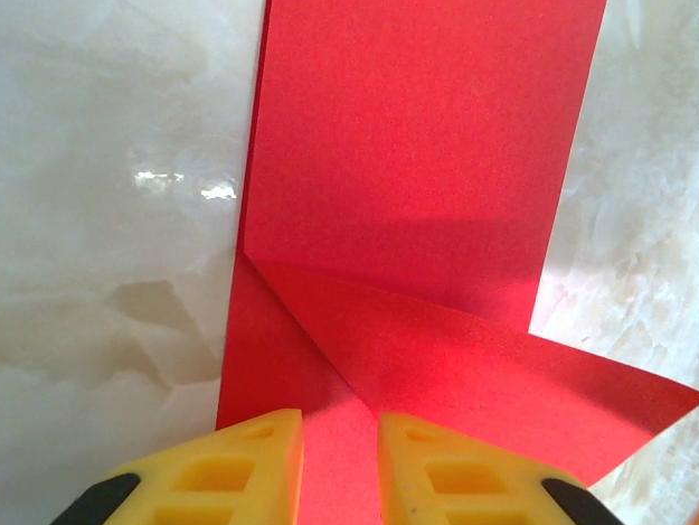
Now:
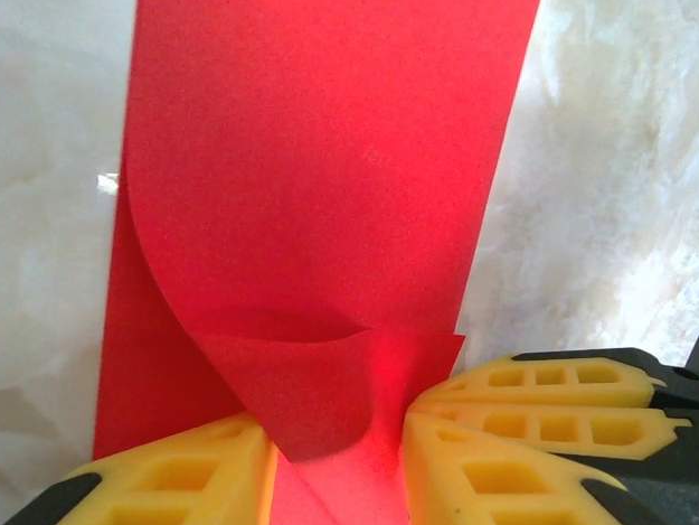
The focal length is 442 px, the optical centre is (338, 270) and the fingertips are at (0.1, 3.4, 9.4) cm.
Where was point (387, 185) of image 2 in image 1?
[485, 116]
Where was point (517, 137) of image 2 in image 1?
[599, 77]
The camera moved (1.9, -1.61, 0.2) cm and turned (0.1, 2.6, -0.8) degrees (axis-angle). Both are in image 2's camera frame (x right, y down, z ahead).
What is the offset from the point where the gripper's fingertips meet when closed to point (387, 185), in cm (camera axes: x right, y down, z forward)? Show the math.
Match in image 1: (485, 116)
Lens distortion: small
With the camera's turn undone = (485, 116) rotated by (-0.1, -2.6, 0.8) degrees = (465, 121)
Parallax in x = 465 − 387 = 78 px
Pixels from centre = 465 − 338 = 127 px
Depth = (focal length × move right − pixels from centre × move ahead) / parallax = (442 × 1.9 − 127 × 0.2) / 78 = (839.8 − 25.4) / 78 = 814.4 / 78 = 10.4 cm
Right of the camera = (x − centre x) × depth / focal length = (387 − 338) × 10.4 / 442 = 1.2 cm
Down from the camera = (y − centre y) × depth / focal length = (185 − 270) × 10.4 / 442 = -2.0 cm
From the fingertips = (right, down, depth) − fingertips = (1.2, -2.0, 10.4) − (0.1, 3.4, 9.4) = (1.1, -5.4, 1.0) cm
Would the fingertips close on that exact spot? no
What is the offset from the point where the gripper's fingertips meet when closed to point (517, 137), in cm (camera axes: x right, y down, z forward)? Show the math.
Match in image 1: (599, 77)
Lens distortion: small
With the camera's turn undone = (599, 77) rotated by (-0.1, -2.6, 0.8) degrees = (575, 86)
Parallax in x = 575 − 517 = 58 px
Pixels from centre = 575 − 338 = 237 px
Depth = (focal length × move right − pixels from centre × move ahead) / parallax = (442 × 1.9 − 237 × 0.2) / 58 = (839.8 − 47.4) / 58 = 792.4 / 58 = 13.7 cm
Right of the camera = (x − centre x) × depth / focal length = (517 − 338) × 13.7 / 442 = 5.5 cm
Down from the camera = (y − centre y) × depth / focal length = (137 − 270) × 13.7 / 442 = -4.1 cm
From the fingertips = (right, down, depth) − fingertips = (5.5, -4.1, 13.7) − (0.1, 3.4, 9.4) = (5.4, -7.5, 4.3) cm
Would the fingertips close on that exact spot? no
